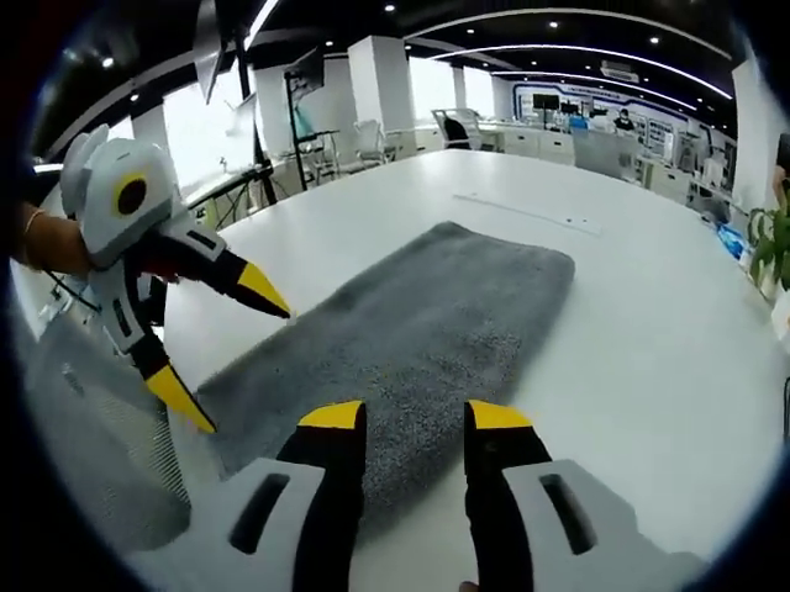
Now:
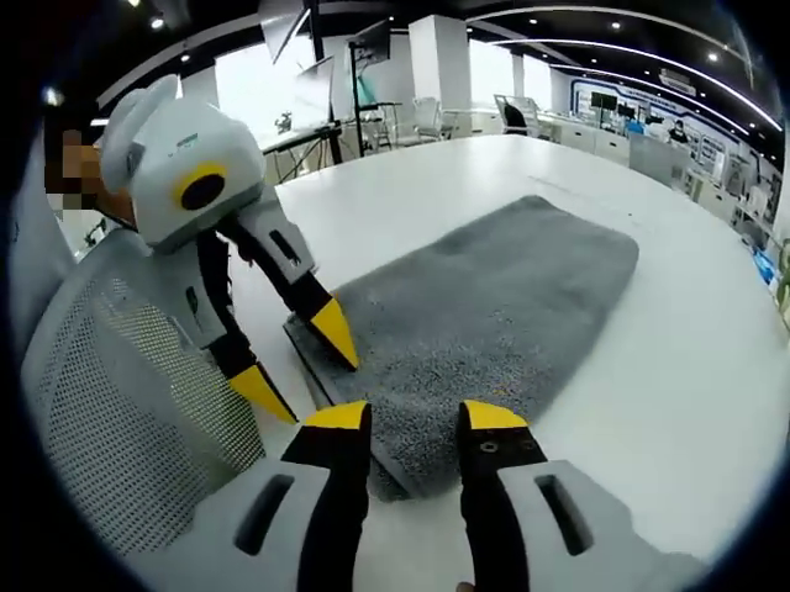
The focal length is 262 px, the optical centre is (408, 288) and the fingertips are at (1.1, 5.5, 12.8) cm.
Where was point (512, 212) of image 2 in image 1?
[423, 245]
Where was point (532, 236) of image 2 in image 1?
[447, 267]
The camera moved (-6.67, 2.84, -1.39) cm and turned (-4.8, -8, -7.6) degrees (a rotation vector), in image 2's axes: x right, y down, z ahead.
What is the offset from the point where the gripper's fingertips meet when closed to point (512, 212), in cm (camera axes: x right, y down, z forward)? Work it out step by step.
Same point in image 1: (423, 245)
Lens distortion: too large to triangulate
Estimated depth ≈ 29.6 cm
Right of the camera ≈ 13.0 cm
Down from the camera ≈ -9.3 cm
From the fingertips = (right, down, depth) − fingertips = (13.0, -9.3, 29.6) − (1.1, 5.5, 12.8) = (11.9, -14.8, 16.8) cm
Is that point where the fingertips would close? no
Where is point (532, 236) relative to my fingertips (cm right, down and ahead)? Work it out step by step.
Same point in image 1: (447, 267)
Lens distortion: too large to triangulate
Estimated depth ≈ 25.7 cm
Right of the camera ≈ 13.5 cm
Down from the camera ≈ -5.6 cm
From the fingertips = (right, down, depth) − fingertips = (13.5, -5.6, 25.7) − (1.1, 5.5, 12.8) = (12.4, -11.1, 12.9) cm
Is that point where the fingertips would close? no
